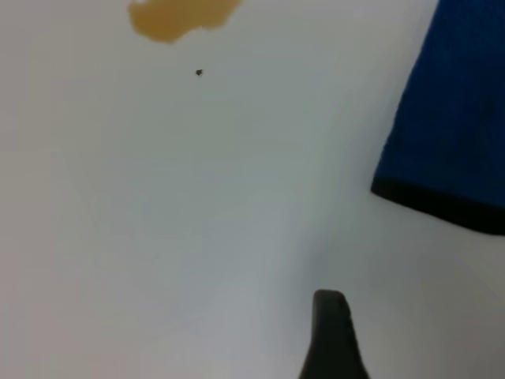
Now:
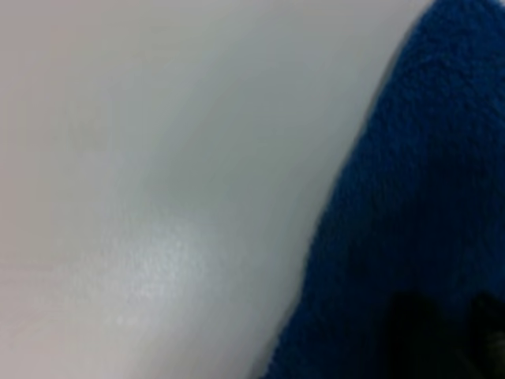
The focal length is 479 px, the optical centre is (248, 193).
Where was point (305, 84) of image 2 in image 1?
[380, 34]
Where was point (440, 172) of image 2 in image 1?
[452, 60]
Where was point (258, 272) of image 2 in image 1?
[371, 121]
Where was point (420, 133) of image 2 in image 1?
[439, 45]
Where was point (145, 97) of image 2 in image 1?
[309, 54]
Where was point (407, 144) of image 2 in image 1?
[433, 51]
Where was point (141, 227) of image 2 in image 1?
[316, 109]
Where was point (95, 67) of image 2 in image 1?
[287, 46]
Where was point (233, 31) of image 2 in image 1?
[343, 19]
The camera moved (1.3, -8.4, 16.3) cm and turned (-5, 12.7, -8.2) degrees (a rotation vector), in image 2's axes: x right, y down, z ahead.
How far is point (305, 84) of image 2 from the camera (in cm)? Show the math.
In image 1: (380, 34)
Lens distortion: small
With the camera's turn undone = (380, 34) rotated by (5, -12.7, 8.2) degrees = (297, 7)
Disparity in y = 7 − 84 = -77 px
Pixels from centre = 7 − 193 = -186 px
Depth = (focal length × move down − pixels from centre × move ahead) ÷ disparity = (479 × (-8.4) − (-186) × 16.3) ÷ (-77) = (-4023.6 − (-3031.8)) ÷ (-77) = -991.8 ÷ (-77) = 12.9 cm
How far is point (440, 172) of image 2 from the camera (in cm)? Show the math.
In image 1: (452, 60)
Lens distortion: small
With the camera's turn undone = (452, 60) rotated by (5, -12.7, 8.2) degrees = (358, 47)
Disparity in y = 47 − 172 = -125 px
Pixels from centre = 47 − 193 = -146 px
Depth = (focal length × move down − pixels from centre × move ahead) ÷ disparity = (479 × (-8.4) − (-146) × 16.3) ÷ (-125) = (-4023.6 − (-2379.8)) ÷ (-125) = -1643.8 ÷ (-125) = 13.2 cm
